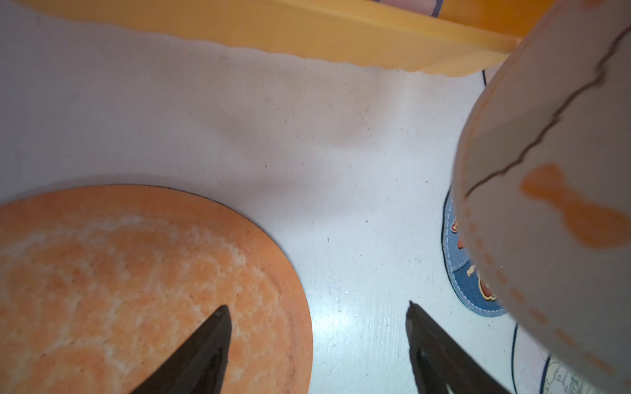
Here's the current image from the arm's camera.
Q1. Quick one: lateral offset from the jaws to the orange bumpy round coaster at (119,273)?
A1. left 104 mm

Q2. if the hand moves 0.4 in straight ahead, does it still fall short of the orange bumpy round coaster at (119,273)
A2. yes

